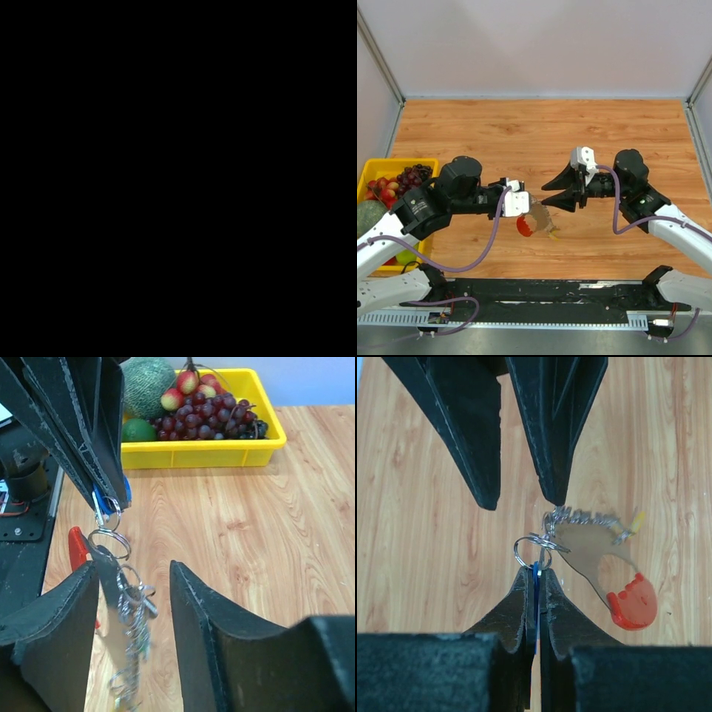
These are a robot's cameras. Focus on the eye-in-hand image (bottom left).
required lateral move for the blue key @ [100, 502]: left
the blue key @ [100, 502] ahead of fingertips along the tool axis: 3.1 cm
